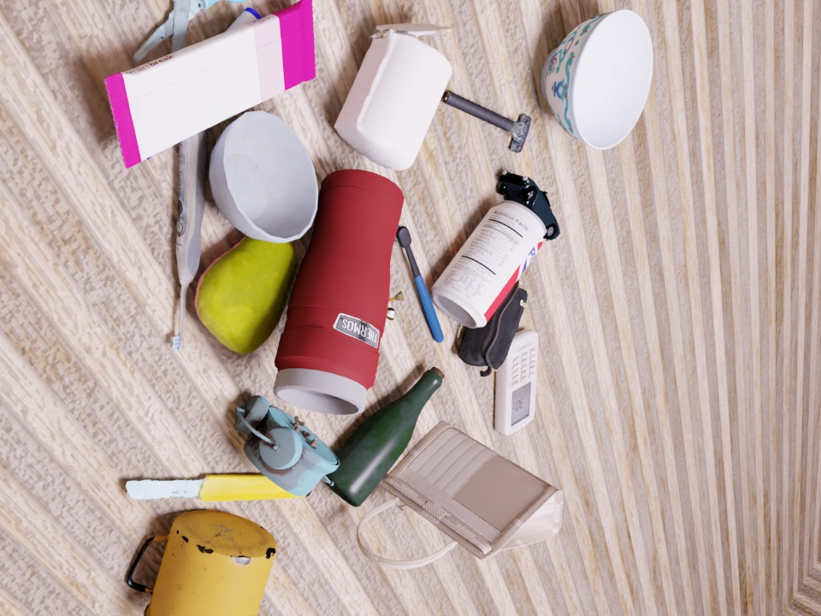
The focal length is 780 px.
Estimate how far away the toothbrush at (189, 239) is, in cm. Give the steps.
Opposite edges: (189, 137), (180, 346)
Physical size across the view: about 16.9 cm
Apparent size = sqrt((189 - 180)^2 + (346 - 137)^2) = 209 px
Depth = focal length * physical size / apparent size = 780 * 16.9 / 209 = 63.1 cm
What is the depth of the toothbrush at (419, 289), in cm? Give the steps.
Opposite edges: (399, 226), (441, 342)
Physical size across the view: about 13.2 cm
Apparent size = sqrt((441 - 399)^2 + (342 - 226)^2) = 123 px
Depth = focal length * physical size / apparent size = 780 * 13.2 / 123 = 83.7 cm
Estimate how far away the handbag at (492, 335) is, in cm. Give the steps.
Opposite edges: (457, 353), (527, 293)
Physical size across the view: about 10.8 cm
Apparent size = sqrt((527 - 457)^2 + (353 - 293)^2) = 92 px
Depth = focal length * physical size / apparent size = 780 * 10.8 / 92 = 91.6 cm
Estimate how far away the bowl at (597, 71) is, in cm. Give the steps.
Opposite edges: (601, 13), (601, 149)
Physical size across the view: about 15.0 cm
Apparent size = 149 - 13 = 136 px
Depth = focal length * physical size / apparent size = 780 * 15.0 / 136 = 86.0 cm
